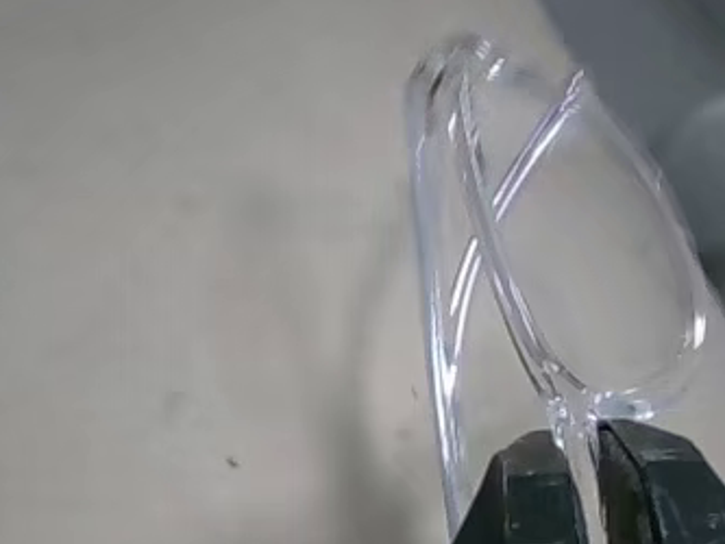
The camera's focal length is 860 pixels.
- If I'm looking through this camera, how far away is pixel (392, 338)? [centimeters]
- roughly 16cm
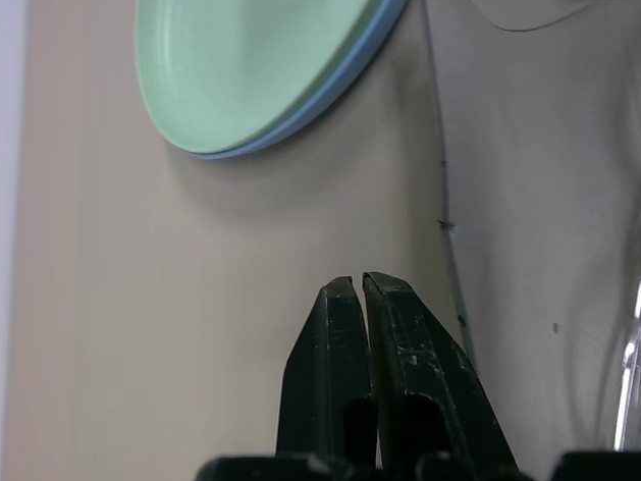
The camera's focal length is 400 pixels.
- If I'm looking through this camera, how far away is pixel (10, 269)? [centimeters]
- roughly 47cm
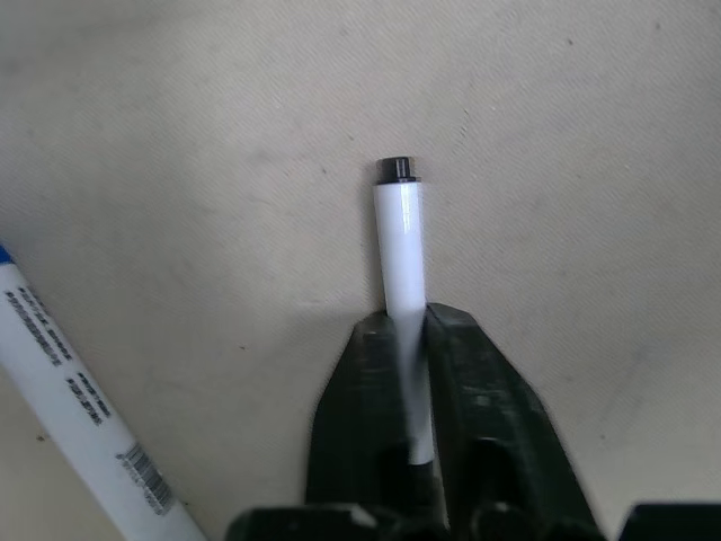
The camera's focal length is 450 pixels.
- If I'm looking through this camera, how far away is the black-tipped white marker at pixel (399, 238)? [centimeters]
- roughly 9cm
